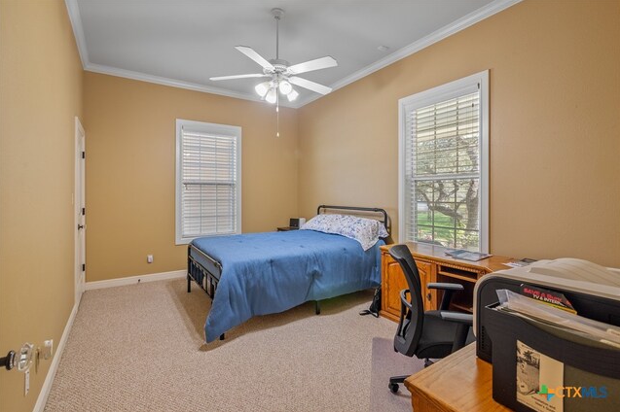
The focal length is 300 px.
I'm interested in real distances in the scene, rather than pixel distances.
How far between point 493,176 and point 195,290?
3.80 m

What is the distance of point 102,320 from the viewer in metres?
3.16

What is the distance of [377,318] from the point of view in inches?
128

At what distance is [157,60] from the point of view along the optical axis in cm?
390

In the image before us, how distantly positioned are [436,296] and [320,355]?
115 centimetres

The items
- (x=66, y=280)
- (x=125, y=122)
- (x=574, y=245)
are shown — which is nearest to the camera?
(x=574, y=245)

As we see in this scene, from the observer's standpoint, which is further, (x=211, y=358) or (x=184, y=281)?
(x=184, y=281)

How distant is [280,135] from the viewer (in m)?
5.68

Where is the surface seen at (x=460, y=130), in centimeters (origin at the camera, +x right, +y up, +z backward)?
(156, 78, -315)

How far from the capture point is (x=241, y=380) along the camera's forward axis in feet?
7.15

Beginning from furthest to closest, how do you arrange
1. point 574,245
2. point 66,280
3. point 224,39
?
point 224,39, point 66,280, point 574,245

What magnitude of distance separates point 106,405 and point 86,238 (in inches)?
113

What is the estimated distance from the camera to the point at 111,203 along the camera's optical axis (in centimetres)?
422

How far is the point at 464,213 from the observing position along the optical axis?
313 centimetres

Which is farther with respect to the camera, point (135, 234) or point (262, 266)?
point (135, 234)

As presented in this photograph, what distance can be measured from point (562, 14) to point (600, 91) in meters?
0.71

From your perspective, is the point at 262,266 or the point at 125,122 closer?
the point at 262,266

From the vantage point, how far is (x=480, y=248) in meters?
2.95

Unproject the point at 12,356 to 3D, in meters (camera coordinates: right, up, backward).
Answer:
(-0.97, -0.49, -1.00)

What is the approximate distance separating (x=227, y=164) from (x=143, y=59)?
1865 mm

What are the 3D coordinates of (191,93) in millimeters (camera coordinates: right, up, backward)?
(-1857, 1756, -4763)

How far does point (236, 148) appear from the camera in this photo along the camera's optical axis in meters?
5.17

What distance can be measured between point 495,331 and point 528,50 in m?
2.77
